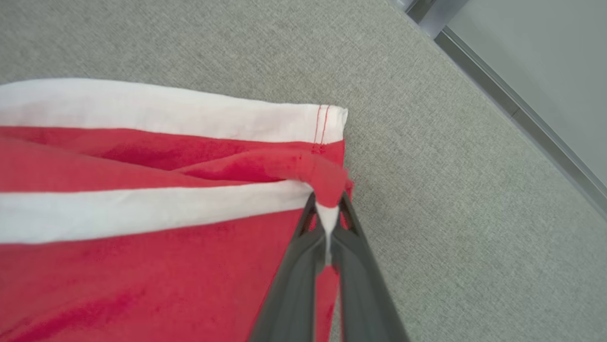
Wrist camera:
Measured in 3D, the distance from the spot at pixel (x=251, y=52) to the spot at pixel (x=338, y=29) is 0.061 metres.
The z-distance from the camera to the spot at pixel (x=270, y=93) is 0.164 metres.
The z-distance from the camera to the spot at pixel (x=185, y=32) is 0.162 metres.
By my estimate, the spot at pixel (x=204, y=100) is 0.153 metres from the camera.
The depth of the spot at pixel (x=287, y=73) is 0.167 metres.
